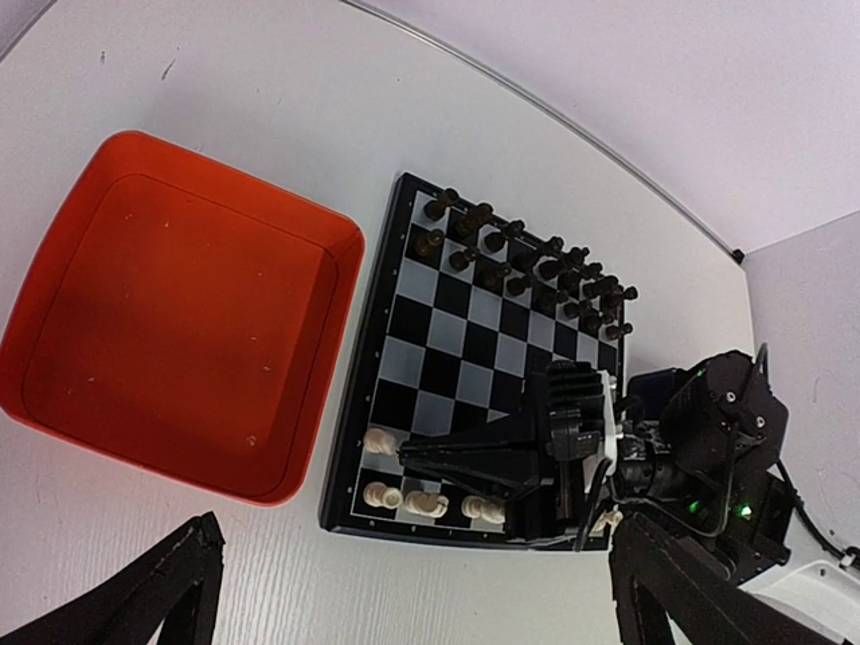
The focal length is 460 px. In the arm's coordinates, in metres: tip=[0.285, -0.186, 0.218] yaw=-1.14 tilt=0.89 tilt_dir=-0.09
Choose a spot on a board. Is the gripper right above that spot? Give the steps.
Board: at (449, 346)
Where the gripper would land: (246, 480)
Offset right in the picture ~ 0.144 m
Offset up in the picture ~ 0.102 m
Picture right, in the arm's axes = (cos(yaw), sin(yaw)) = (cos(-1.14), sin(-1.14)) = (0.418, -0.909)
Picture up, in the arm's axes = (-sin(yaw), cos(yaw)) = (0.909, 0.418)
Move = offset right * picture right + offset up * picture up = 0.144 * (0.418, -0.909) + 0.102 * (0.909, 0.418) = (0.153, -0.088) m
Goal = tip + move = (0.285, -0.186) + (0.153, -0.088) = (0.438, -0.274) m
Distance to move = sqrt(0.153**2 + (-0.088)**2) = 0.177 m
Lined up (within 0.02 m)? 0.177 >= 0.02, so no
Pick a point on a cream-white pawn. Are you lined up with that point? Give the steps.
Cream-white pawn: at (380, 496)
Where the gripper would land: (246, 480)
Offset right in the picture ~ 0.079 m
Offset up in the picture ~ -0.006 m
Picture right, in the arm's axes = (cos(yaw), sin(yaw)) = (cos(-1.14), sin(-1.14)) = (0.418, -0.909)
Picture up, in the arm's axes = (-sin(yaw), cos(yaw)) = (0.909, 0.418)
Move = offset right * picture right + offset up * picture up = 0.079 * (0.418, -0.909) + (-0.006) * (0.909, 0.418) = (0.028, -0.074) m
Goal = tip + move = (0.285, -0.186) + (0.028, -0.074) = (0.313, -0.260) m
Distance to move = sqrt(0.028**2 + (-0.074)**2) = 0.079 m
Lined up (within 0.02 m)? 0.079 >= 0.02, so no
